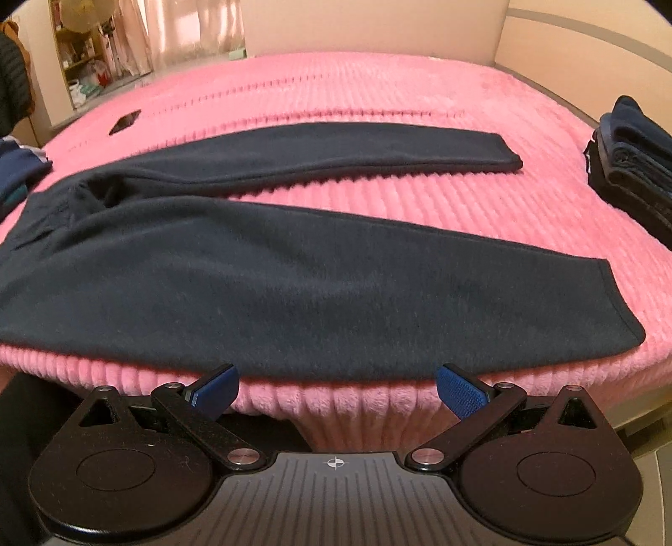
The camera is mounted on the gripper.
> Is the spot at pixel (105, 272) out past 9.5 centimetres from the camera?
Yes.
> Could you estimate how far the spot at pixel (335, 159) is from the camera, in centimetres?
32.9 centimetres.
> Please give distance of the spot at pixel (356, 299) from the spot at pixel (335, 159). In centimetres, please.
18.8 centimetres.
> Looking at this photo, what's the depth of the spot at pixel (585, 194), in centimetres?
33.1 centimetres.
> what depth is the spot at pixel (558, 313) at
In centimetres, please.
20.5 centimetres.
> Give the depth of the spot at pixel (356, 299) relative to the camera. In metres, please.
0.221 metres.
